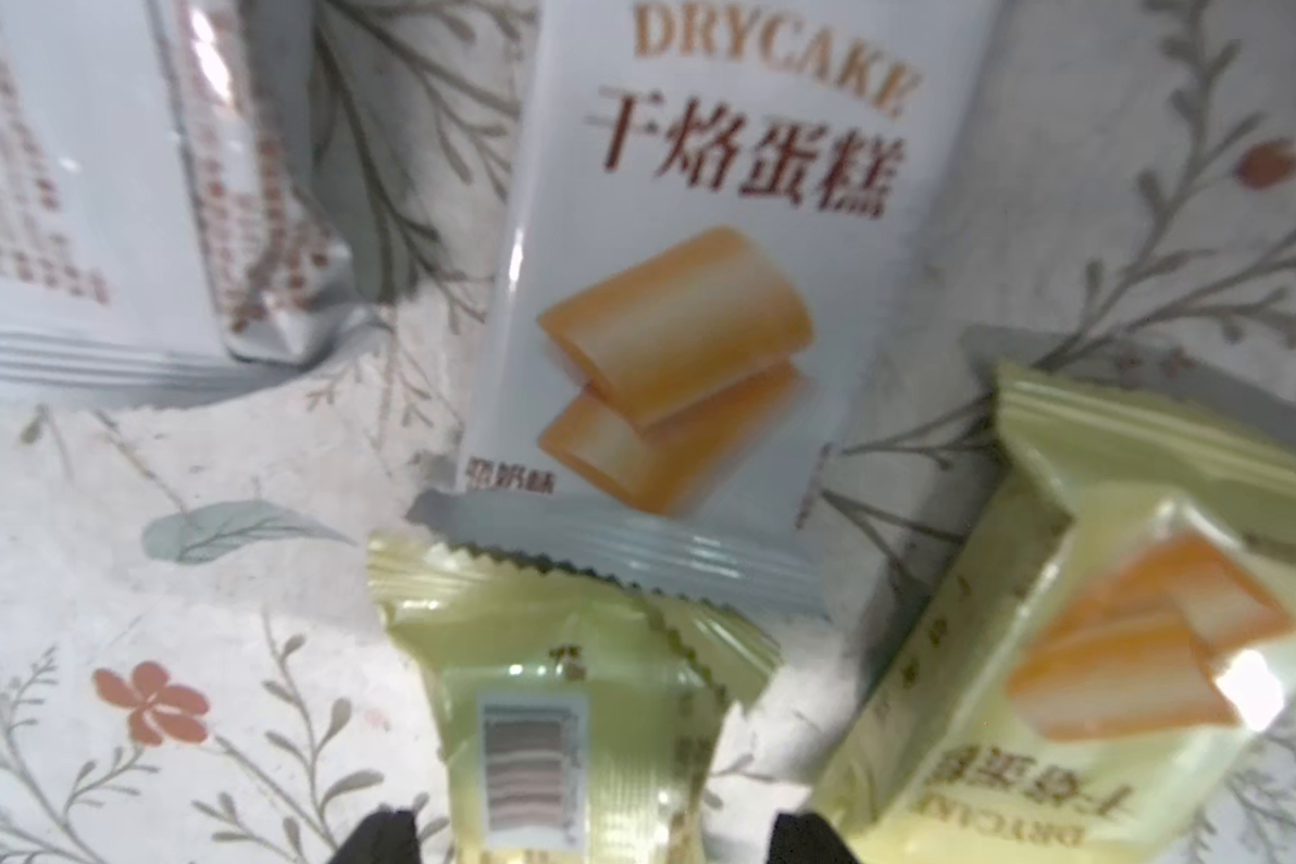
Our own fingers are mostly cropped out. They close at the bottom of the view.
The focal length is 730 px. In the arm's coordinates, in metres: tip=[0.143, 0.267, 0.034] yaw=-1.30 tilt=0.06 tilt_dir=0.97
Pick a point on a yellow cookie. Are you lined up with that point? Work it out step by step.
Yellow cookie: pixel (571, 699)
Where the gripper would land: (607, 814)
Gap right in the image ≈ -0.004 m
Gap up in the image ≈ 0.019 m
Image right, in the arm's axes = (cos(yaw), sin(yaw)) = (cos(-1.30), sin(-1.30)) = (0.267, -0.964)
Image up, in the arm's axes = (-sin(yaw), cos(yaw)) = (0.964, 0.267)
Move = gap right × image right + gap up × image up = -0.004 × (0.267, -0.964) + 0.019 × (0.964, 0.267) = (0.017, 0.009) m
New position = tip + move = (0.143, 0.267) + (0.017, 0.009) = (0.160, 0.276) m
Distance to move = √(0.017² + 0.009²) = 0.019 m
Lined up (within 0.02 m)? 0.019 < 0.02, so yes
